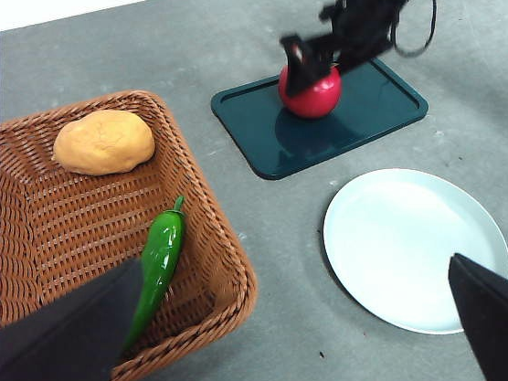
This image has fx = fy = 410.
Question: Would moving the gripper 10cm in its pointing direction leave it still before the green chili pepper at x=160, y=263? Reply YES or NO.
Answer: YES.

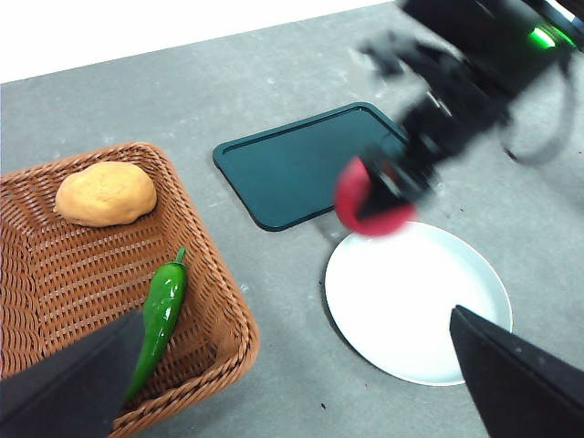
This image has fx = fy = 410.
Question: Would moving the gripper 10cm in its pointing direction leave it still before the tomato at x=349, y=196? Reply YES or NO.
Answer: YES.

